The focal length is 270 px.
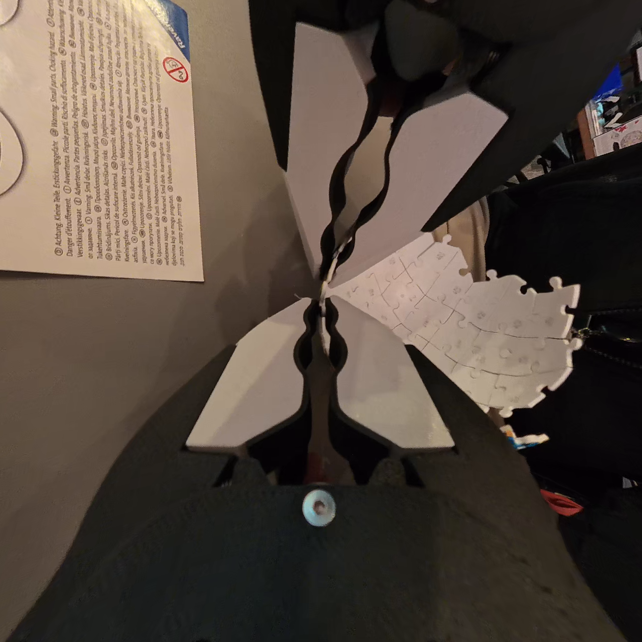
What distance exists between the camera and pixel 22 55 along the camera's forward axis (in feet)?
0.346

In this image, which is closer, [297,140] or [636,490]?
[297,140]

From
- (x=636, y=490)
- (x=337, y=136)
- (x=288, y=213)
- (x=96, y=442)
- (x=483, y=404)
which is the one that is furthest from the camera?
(x=636, y=490)

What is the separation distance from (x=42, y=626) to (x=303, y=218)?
4.84 inches

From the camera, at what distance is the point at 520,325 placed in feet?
0.509

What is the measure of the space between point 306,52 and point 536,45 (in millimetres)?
56

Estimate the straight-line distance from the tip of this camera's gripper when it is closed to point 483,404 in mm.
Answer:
108

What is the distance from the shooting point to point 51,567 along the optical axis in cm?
9.8

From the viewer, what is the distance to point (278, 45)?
7.7 cm

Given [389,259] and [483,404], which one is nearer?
[483,404]

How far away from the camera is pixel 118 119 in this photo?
123 mm

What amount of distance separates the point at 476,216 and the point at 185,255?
0.352 metres

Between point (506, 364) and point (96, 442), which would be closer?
point (96, 442)

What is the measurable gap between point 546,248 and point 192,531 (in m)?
0.390

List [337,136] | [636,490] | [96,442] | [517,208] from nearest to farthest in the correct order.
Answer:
1. [337,136]
2. [96,442]
3. [636,490]
4. [517,208]

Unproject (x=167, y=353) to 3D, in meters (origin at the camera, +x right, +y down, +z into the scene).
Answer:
(-0.072, 0.015, 0.127)

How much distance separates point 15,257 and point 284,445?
0.397ft

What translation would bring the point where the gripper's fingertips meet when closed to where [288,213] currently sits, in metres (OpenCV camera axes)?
(-0.021, -0.059, 0.032)

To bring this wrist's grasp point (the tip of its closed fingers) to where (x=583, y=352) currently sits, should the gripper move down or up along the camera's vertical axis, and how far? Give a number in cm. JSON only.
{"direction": "down", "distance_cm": 4.1}

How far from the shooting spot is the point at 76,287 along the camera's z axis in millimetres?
110

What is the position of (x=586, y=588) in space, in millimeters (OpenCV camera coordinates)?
(43, 43, 43)

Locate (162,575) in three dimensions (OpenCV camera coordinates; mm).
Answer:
(-24, 39, 41)

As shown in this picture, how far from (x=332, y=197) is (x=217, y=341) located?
0.090 metres

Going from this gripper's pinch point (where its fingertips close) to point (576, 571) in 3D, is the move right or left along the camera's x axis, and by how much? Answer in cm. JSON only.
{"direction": "right", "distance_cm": 4.2}

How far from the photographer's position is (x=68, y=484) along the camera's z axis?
103 millimetres

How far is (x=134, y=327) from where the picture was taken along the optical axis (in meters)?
0.120

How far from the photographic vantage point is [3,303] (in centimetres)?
9.8
